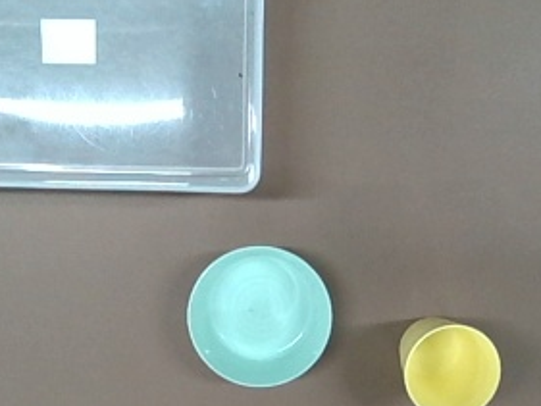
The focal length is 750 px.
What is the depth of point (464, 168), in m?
0.635
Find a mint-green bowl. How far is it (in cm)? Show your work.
Position in the image: (258, 304)
Opposite edges: (187, 316), (332, 316)
Span in the image = 332 - 187 = 145 px
Real span ~ 12.2 cm
Depth = focal length * real span / span in the image = 750 * 12.2 / 145 = 63.1 cm
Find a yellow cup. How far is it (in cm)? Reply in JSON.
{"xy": [451, 362], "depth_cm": 64.1}
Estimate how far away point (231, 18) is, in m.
0.613
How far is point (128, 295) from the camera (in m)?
0.657
